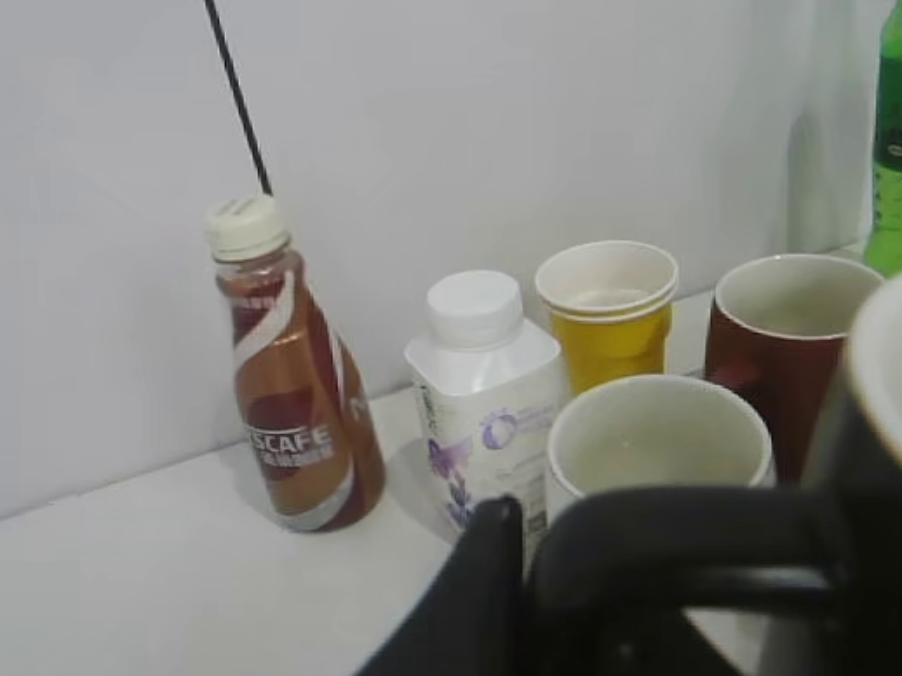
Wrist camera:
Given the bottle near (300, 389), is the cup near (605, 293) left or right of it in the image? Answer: right
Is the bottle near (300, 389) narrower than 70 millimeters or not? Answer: yes
